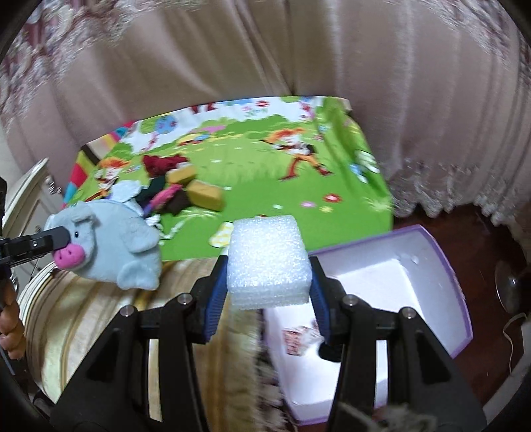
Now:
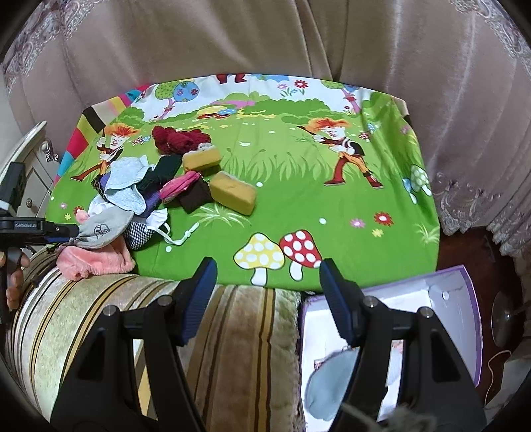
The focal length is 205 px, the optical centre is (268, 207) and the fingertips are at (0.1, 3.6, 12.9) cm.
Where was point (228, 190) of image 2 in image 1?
[202, 192]
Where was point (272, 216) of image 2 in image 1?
[238, 209]
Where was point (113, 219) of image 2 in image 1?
[117, 225]
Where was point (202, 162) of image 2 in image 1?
[182, 177]
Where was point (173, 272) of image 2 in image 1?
[166, 259]
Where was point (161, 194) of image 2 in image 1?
[153, 202]
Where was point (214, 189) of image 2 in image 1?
[191, 194]
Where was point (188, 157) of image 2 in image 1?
[170, 174]
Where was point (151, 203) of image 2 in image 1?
[147, 210]
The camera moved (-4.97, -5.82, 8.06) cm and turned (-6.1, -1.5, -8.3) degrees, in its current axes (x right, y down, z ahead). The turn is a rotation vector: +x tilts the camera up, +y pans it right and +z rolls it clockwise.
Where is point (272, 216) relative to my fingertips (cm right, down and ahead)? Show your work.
Match in image 1: (238, 209)
Lens distortion: small
With the camera's turn undone = (238, 209) rotated by (6.1, 1.5, 8.3) degrees = (245, 183)
Disparity in y = 183 - 216 = -33 px
Pixels from centre = 183 - 207 = -24 px
Depth = (focal length · move down - pixels from centre · move ahead) / disparity = (205 · (-5.82) - (-24) · 8.06) / (-33) = (-1193.1 - (-193.44)) / (-33) = -999.66 / (-33) = 30.3 cm
Right of the camera = (x - centre x) · depth / focal length = (272 - 268) · 30.3 / 205 = 0.6 cm
Down from the camera = (y - centre y) · depth / focal length = (216 - 207) · 30.3 / 205 = 1.3 cm
Offset = (right, down, depth) - fingertips = (0.6, 1.3, 30.3) - (0.1, 3.6, 12.9) = (0.5, -2.3, 17.4) cm
Would closing now pinch that exact spot? no
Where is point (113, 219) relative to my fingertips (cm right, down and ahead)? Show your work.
Match in image 1: (117, 225)
Lens distortion: too large to triangulate
Depth ≈ 23.9 cm
Right of the camera ≈ -22.9 cm
Down from the camera ≈ 1.8 cm
Offset = (right, down, depth) - fingertips = (-22.9, 1.8, 23.9) - (0.1, 3.6, 12.9) = (-23.0, -1.8, 11.0) cm
Would closing now pinch that exact spot? no
